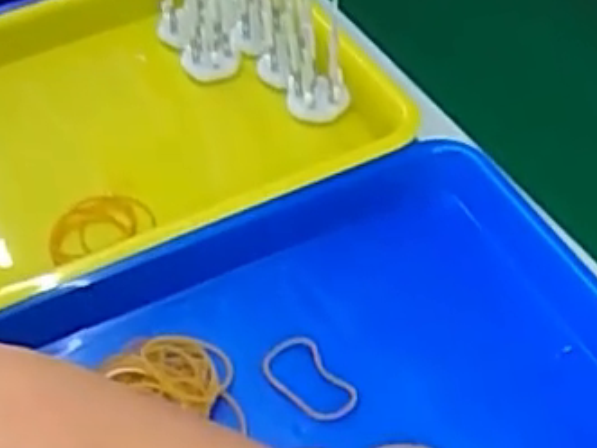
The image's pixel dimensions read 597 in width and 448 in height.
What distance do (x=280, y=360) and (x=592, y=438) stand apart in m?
0.15

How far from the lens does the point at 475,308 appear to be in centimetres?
56.7

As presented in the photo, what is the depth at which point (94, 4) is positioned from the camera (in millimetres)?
721

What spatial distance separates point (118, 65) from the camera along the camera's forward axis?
2.326ft

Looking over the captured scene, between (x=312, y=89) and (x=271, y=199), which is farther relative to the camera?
(x=312, y=89)

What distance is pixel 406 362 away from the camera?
563 millimetres

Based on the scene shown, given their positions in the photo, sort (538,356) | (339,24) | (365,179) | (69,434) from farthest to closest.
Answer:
(339,24)
(365,179)
(538,356)
(69,434)

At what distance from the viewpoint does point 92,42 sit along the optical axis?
0.72 m

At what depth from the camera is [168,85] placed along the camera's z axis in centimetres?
69.7

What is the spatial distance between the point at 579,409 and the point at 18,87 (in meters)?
0.42

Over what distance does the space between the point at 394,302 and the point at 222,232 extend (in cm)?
10.1

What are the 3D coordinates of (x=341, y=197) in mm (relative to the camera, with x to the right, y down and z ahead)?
(24, -15, 591)

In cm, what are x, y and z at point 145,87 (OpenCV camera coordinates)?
(-10.3, -9.1, 70.1)

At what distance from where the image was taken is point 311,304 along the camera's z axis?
1.875ft

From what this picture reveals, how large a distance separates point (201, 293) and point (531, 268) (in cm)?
17.6

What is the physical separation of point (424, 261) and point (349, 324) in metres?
0.06

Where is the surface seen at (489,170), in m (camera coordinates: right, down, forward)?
(0.108, -0.030, 0.597)

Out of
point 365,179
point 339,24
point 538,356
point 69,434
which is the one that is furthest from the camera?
point 339,24

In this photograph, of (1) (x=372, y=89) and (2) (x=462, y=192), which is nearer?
(2) (x=462, y=192)

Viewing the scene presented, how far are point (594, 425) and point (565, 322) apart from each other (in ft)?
0.18

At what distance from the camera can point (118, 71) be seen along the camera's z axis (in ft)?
2.32

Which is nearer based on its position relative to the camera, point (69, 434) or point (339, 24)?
point (69, 434)

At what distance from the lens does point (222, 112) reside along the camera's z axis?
2.228 ft
